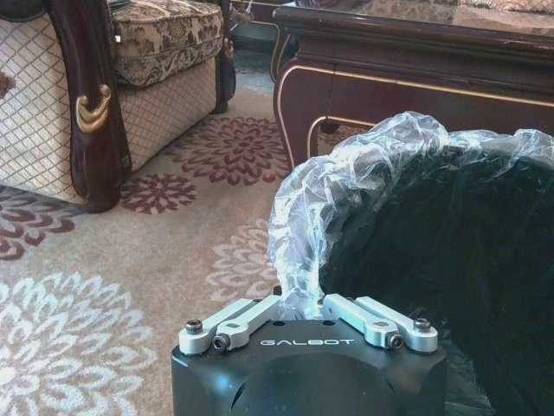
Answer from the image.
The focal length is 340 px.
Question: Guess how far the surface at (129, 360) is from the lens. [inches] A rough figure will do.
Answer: It's 23 in away.

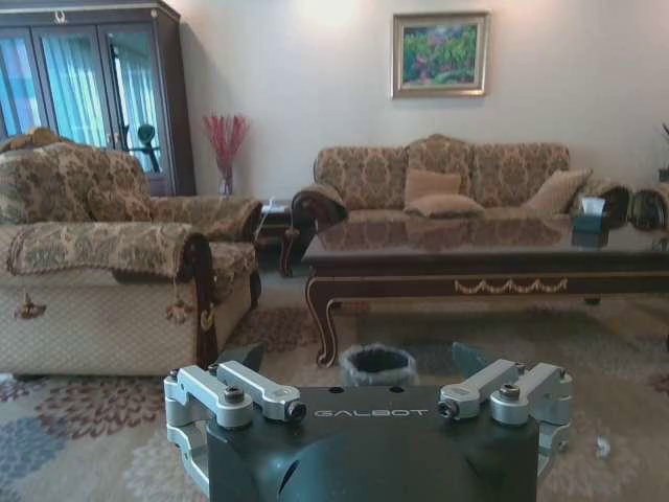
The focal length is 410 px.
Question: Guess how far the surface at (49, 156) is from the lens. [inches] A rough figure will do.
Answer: It's 68 in away.

